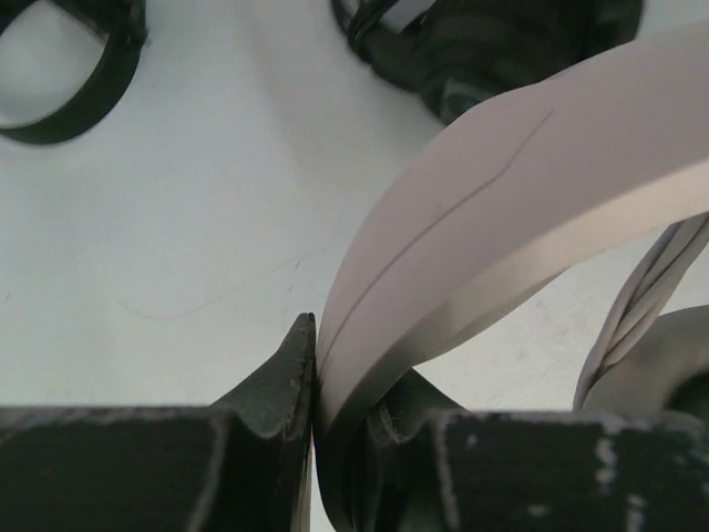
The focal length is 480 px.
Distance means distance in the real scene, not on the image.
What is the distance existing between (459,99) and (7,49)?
364mm

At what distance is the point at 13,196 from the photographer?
14.53 inches

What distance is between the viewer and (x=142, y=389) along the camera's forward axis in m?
0.353

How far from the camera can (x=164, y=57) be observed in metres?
0.369

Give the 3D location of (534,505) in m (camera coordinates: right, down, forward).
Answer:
(0.012, 0.016, 0.031)

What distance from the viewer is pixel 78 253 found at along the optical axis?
363 millimetres

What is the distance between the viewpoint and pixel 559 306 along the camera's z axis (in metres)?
0.340

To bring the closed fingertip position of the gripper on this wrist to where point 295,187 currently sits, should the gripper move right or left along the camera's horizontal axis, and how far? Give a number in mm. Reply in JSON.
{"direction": "left", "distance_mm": 40}

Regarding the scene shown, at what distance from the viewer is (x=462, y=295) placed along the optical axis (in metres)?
0.066

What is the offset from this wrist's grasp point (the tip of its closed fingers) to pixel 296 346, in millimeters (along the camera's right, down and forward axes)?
(-9, 1, -37)

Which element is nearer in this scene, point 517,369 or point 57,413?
point 57,413

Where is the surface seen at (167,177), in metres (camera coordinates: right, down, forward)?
(-0.144, -0.068, 0.363)

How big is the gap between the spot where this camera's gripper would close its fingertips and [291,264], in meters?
0.209

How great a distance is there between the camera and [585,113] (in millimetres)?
68

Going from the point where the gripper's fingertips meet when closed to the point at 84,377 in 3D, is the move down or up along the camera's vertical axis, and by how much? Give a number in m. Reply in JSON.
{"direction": "down", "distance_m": 0.067}

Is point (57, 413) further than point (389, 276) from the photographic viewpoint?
No

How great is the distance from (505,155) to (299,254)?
11.30 inches

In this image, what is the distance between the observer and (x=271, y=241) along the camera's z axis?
1.164 feet

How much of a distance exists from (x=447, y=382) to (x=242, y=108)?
0.839 ft

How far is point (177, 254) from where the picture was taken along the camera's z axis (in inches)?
14.10

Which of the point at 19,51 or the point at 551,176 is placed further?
the point at 19,51

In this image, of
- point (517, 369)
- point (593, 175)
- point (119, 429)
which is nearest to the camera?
point (119, 429)

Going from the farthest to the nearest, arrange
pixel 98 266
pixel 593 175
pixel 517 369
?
pixel 98 266 → pixel 517 369 → pixel 593 175

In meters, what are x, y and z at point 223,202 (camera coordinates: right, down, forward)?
(-0.100, -0.048, 0.359)

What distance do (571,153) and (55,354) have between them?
1.313 feet

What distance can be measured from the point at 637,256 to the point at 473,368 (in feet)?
0.463

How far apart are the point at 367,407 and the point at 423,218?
1.31 inches
